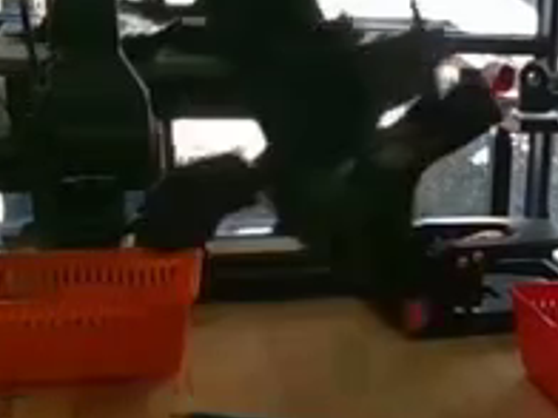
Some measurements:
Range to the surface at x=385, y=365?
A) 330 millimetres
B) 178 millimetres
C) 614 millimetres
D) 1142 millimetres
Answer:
C
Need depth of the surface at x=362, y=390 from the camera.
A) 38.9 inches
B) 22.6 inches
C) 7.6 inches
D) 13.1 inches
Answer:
B
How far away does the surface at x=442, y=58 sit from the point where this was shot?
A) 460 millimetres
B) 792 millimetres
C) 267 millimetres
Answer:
A
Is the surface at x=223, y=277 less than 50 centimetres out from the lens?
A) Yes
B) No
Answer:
B
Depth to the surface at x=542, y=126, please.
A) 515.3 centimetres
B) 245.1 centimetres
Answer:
B
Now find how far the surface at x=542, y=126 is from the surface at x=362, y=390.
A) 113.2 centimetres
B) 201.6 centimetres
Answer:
B
